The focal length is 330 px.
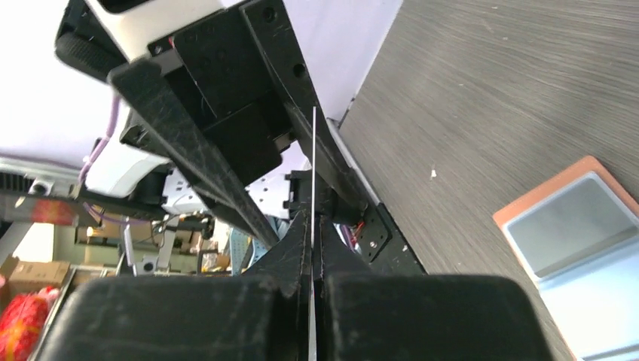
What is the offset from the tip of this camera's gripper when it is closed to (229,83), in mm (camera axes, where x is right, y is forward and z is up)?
(-49, 36, 73)

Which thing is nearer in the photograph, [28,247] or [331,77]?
[331,77]

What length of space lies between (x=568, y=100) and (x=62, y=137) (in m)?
0.860

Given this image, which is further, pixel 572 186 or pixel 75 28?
pixel 572 186

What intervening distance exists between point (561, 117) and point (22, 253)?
3777mm

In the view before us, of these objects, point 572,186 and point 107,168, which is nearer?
point 572,186

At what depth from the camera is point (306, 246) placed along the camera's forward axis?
100 mm

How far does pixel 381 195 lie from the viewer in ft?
1.841

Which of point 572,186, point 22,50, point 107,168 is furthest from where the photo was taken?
point 22,50

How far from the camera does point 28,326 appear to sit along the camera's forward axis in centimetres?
244.3

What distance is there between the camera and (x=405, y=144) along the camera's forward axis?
0.531 meters

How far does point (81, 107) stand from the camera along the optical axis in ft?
2.115

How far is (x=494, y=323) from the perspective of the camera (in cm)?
3.1

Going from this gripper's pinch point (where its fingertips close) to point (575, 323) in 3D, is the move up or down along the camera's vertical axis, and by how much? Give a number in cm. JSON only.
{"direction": "down", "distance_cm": 10.2}

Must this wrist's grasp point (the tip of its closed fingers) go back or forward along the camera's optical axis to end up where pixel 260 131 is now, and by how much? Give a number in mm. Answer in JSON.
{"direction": "forward", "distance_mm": 58}

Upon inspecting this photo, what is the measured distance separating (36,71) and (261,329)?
78.8 cm

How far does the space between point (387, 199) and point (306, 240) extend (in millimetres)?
452

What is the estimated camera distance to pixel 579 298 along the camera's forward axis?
27.0 centimetres

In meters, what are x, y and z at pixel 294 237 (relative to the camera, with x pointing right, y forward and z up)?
(-0.009, 0.108, -0.018)

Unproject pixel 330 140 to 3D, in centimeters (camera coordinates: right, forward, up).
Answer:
(0.5, 17.3, 2.2)

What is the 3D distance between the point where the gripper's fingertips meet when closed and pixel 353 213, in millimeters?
421

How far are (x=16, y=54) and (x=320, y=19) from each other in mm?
555

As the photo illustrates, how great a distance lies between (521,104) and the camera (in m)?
0.361

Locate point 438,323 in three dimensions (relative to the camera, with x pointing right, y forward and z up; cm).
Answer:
(1.1, 3.1, -1.4)

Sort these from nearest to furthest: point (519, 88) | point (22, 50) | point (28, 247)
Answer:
point (519, 88) → point (22, 50) → point (28, 247)

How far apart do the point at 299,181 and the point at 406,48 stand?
312 mm

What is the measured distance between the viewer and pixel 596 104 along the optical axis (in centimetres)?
29.5
